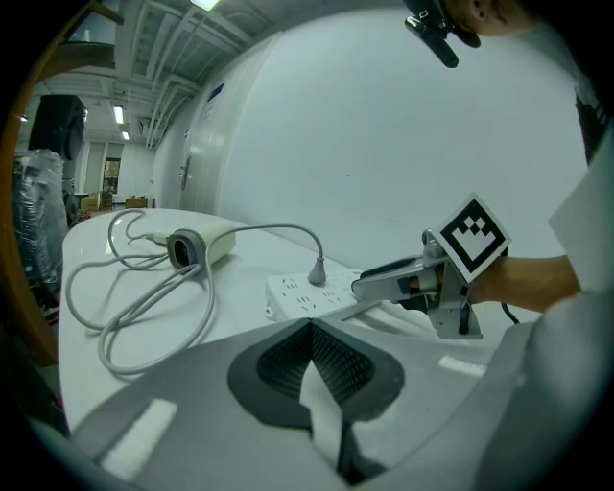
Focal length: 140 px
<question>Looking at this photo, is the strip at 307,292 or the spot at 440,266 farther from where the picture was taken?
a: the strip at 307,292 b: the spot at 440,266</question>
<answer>a: the strip at 307,292</answer>
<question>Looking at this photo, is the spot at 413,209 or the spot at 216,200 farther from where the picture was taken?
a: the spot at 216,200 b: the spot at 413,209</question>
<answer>a: the spot at 216,200</answer>
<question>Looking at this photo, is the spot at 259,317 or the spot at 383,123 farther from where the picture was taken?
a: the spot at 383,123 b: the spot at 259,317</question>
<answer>a: the spot at 383,123</answer>
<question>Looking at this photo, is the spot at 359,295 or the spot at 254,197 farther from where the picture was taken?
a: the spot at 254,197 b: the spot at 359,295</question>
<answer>a: the spot at 254,197</answer>
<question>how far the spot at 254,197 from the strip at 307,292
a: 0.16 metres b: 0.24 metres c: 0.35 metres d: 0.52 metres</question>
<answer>d: 0.52 metres</answer>
